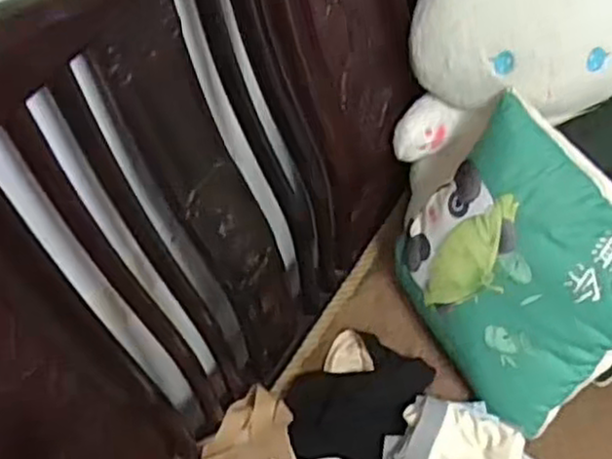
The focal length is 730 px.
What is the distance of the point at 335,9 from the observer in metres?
0.883

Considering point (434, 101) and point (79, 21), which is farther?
point (434, 101)

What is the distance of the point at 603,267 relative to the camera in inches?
34.22

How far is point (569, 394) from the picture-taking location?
3.034ft

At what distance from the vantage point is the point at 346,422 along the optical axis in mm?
1005

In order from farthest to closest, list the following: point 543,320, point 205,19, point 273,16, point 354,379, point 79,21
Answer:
point 354,379
point 543,320
point 273,16
point 205,19
point 79,21

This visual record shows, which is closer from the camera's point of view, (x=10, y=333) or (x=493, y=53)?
(x=10, y=333)

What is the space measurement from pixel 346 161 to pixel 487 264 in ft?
0.776

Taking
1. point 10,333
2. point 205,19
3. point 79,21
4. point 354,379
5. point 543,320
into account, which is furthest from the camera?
point 354,379

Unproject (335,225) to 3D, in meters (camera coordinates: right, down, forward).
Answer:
(0.043, -0.006, 1.057)

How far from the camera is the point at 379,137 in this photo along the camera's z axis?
106.3 cm

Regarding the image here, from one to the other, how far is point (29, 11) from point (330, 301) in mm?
692

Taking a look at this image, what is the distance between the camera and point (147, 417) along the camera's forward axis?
825 mm

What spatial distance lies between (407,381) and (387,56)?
0.452 meters

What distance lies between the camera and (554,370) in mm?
918

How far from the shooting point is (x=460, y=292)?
3.149 feet

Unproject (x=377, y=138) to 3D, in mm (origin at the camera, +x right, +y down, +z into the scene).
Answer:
(104, -132, 1059)

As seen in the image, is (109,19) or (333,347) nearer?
(109,19)

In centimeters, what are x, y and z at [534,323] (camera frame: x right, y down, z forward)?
(28.7, 11.7, 91.2)

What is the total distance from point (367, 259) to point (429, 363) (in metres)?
0.202

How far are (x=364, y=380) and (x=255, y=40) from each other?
1.643ft

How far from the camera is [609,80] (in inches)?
38.77

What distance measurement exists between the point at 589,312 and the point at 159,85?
572 millimetres
